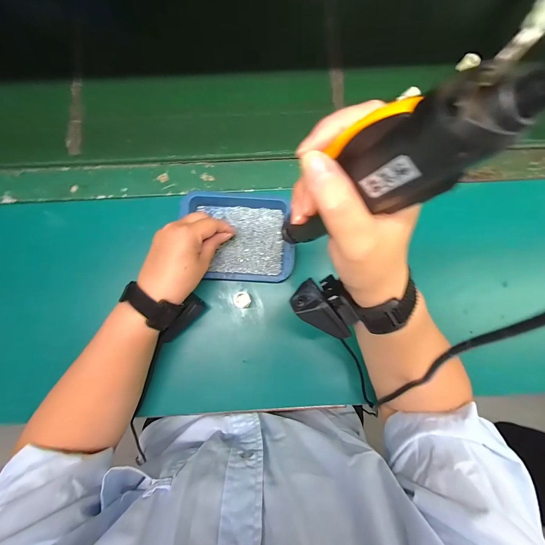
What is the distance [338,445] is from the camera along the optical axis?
0.994 feet

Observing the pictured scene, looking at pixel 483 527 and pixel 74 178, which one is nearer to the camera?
pixel 483 527

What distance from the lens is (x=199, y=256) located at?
0.345m

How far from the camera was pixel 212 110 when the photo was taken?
600 mm

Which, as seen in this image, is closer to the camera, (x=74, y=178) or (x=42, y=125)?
(x=74, y=178)

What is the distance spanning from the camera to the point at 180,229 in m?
0.326

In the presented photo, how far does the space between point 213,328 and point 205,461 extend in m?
0.162

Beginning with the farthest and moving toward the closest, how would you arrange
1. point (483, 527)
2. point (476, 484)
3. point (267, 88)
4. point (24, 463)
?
point (267, 88) → point (24, 463) → point (476, 484) → point (483, 527)

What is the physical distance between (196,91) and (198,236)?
40.0 centimetres

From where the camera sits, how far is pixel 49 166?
0.432 metres

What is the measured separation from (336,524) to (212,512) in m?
0.099

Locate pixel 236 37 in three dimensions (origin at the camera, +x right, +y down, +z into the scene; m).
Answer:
(-0.072, -0.468, 0.593)

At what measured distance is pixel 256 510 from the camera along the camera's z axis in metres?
0.235

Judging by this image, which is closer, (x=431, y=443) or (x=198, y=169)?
(x=431, y=443)

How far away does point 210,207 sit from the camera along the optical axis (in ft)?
1.389

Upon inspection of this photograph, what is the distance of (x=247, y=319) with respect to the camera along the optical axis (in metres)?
0.403

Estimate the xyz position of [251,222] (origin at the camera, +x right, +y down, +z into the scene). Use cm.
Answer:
(-3.0, -7.1, 41.7)

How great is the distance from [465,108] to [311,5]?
75.6 cm

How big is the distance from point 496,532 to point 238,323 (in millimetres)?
308

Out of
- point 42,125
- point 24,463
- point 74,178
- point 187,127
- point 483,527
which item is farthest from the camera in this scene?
point 42,125

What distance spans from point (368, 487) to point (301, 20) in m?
0.832

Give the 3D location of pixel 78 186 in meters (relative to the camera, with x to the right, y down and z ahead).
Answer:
(-0.282, -0.124, 0.430)

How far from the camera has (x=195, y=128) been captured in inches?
22.85
